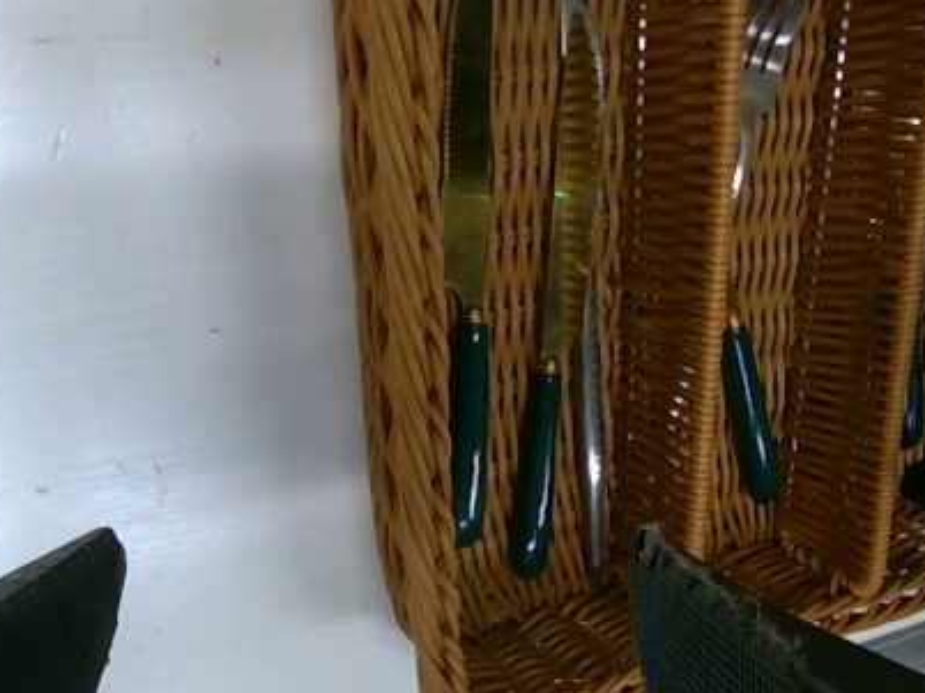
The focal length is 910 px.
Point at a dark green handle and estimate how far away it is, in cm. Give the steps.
Location: (532, 507)
Opposite edges: (528, 579), (541, 367)
Span in the image = √((541 - 528)² + (579 - 367)²) = 212 px
Actual span ≈ 7.9 cm
Depth = focal length × actual span / span in the image = 910 × 7.9 / 212 = 33.9 cm
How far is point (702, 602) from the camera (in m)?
0.113
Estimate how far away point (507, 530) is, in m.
0.340
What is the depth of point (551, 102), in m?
0.291
